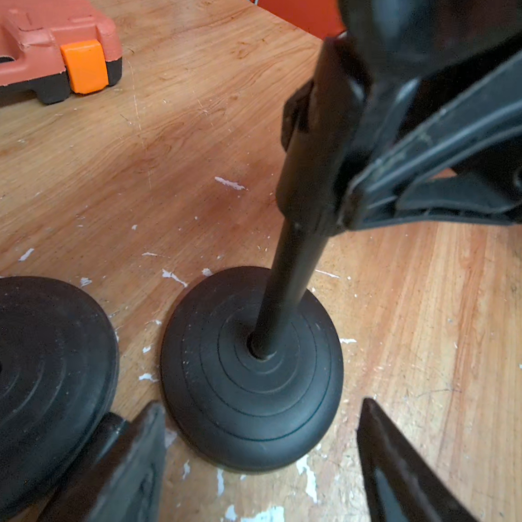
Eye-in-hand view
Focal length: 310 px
Is it an upward or downward move in the gripper's image to point at the thin black pole at (284, 280)? up
Which direction and how far sideways to align the fingertips with the thin black pole at (284, 280)? Answer in centimeters. Use signs: + is right. +0.9
find the forward offset of the thin black pole at (284, 280) from the fingertips along the approach axis
Answer in centimeters. 3.6
